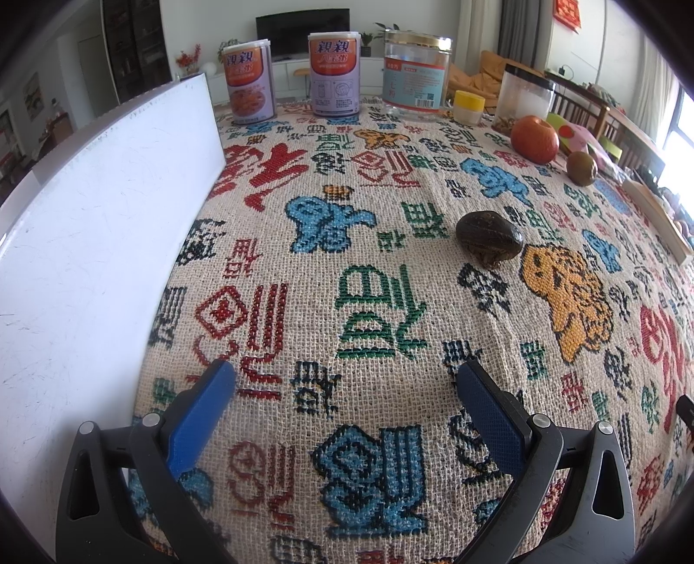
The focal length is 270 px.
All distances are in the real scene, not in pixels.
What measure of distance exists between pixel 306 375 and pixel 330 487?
0.165 ft

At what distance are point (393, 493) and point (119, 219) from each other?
0.174 meters

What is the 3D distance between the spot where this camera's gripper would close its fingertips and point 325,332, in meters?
0.017

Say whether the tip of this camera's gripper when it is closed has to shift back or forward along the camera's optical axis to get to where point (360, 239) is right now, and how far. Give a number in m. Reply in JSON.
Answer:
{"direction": "forward", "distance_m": 0.030}

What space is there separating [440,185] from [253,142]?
0.204m

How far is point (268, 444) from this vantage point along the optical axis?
0.094m

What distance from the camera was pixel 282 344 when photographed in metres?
0.121

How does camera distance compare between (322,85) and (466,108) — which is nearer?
(322,85)

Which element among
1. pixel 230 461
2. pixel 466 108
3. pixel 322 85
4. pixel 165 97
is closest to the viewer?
pixel 230 461

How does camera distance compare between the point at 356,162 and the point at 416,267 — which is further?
the point at 356,162

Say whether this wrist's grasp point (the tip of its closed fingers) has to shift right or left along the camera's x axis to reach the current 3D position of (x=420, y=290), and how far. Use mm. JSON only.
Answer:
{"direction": "right", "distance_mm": 41}

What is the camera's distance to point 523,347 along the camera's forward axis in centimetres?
11.6

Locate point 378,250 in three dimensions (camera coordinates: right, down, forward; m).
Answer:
(0.021, -0.022, 0.156)

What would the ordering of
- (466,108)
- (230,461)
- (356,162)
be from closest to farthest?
(230,461) → (356,162) → (466,108)

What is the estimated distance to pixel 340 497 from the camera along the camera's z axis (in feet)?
0.267

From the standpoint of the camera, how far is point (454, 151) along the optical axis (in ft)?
0.806

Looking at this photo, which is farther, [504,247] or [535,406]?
[504,247]

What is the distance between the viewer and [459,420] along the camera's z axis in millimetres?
98

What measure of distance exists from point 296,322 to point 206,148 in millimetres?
170

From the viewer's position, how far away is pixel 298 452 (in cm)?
9.2

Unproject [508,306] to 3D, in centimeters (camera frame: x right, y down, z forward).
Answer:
(9.3, 1.1, 13.1)

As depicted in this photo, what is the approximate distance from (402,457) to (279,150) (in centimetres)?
27.1

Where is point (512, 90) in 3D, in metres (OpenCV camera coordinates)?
(0.247, -0.288, 0.252)

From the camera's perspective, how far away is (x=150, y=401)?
0.328 ft

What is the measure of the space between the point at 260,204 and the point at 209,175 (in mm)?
64

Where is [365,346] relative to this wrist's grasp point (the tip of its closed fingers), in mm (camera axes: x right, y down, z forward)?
(10, -8, -10)

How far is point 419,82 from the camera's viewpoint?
25.1 cm
